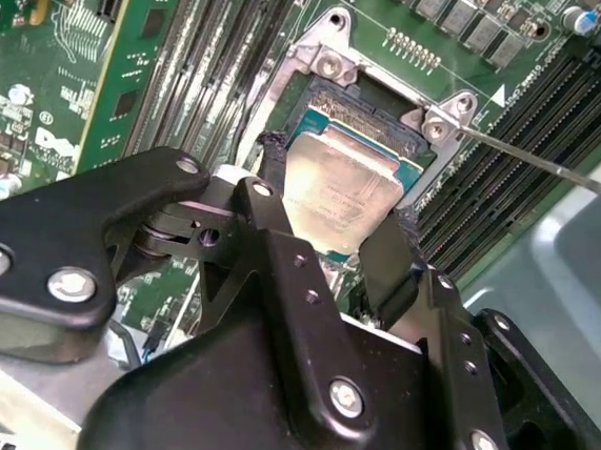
[request] What distance separates the spot at (x=460, y=380) from the camera in millimeters?
[reply] approximately 80 millimetres
[request] How far is the spot at (x=338, y=273) from me, looking through this camera in millimeters?
[reply] approximately 200 millimetres
[request] Who's farther from the camera here, the spot at (x=225, y=52) or the spot at (x=339, y=323)?
[reply] the spot at (x=225, y=52)
[request] Ranking the spot at (x=507, y=216) and the spot at (x=287, y=170) by distance from the camera, which comes out farther?
[reply] the spot at (x=507, y=216)
